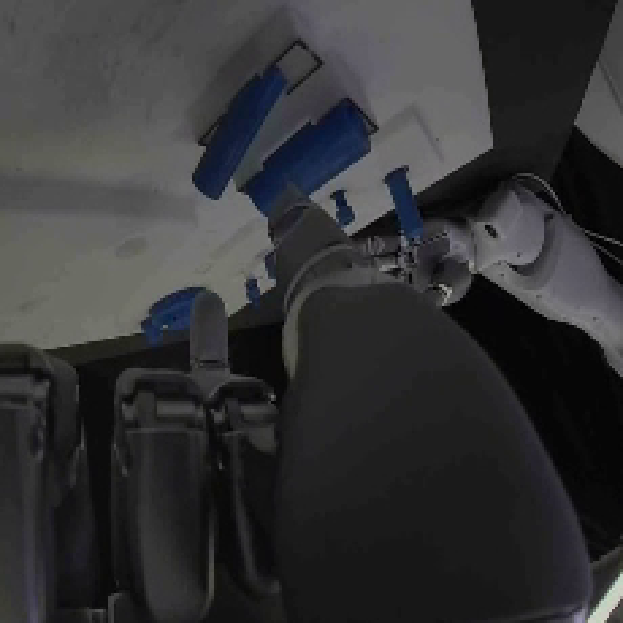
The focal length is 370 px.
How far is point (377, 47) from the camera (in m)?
0.139
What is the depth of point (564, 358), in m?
1.071
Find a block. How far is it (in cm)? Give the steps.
Position in the image: (312, 161)
Opposite edges: (256, 203), (368, 114)
Span in pixels = sqrt((368 - 256)^2 + (203 - 114)^2) = 143 px
True span ≈ 6.0 cm
Distance = focal length * true span / span in pixels = 370 * 6.0 / 143 = 15.5 cm
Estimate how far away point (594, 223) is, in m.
0.979
